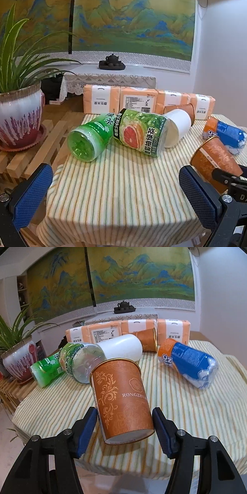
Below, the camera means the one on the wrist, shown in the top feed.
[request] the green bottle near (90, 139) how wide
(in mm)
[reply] 61
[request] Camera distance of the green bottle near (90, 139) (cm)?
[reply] 25.6
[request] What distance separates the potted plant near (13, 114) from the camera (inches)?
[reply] 10.2
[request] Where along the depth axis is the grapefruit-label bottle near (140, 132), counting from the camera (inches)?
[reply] 11.0
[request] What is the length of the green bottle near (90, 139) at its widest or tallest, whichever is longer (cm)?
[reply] 9.6
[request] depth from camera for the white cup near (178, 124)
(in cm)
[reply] 31.3
